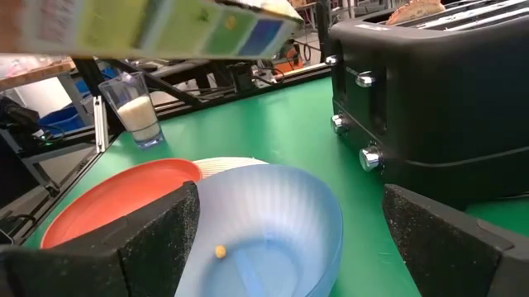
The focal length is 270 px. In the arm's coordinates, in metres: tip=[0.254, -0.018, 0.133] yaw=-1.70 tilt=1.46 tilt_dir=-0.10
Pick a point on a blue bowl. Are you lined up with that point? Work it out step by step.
Blue bowl: pixel (270, 211)
Going straight down, the gripper lands: below the image
Error right in the image ≈ -0.030 m
Error up in the image ≈ 0.130 m
Image right, in the arm's axes = (cos(yaw), sin(yaw)) = (cos(-1.70), sin(-1.70)) = (-0.129, -0.992)
Image up, in the arm's axes = (-sin(yaw), cos(yaw)) = (0.992, -0.129)
Move = error right × image right + error up × image up = -0.030 × (-0.129, -0.992) + 0.130 × (0.992, -0.129) = (0.133, 0.013) m
Goal = tip + move = (0.254, -0.018) + (0.133, 0.013) = (0.387, -0.005) m
Distance to move = √(0.133² + 0.013²) = 0.134 m
Lined up (within 0.02 m)? 0.134 ≥ 0.02, so no
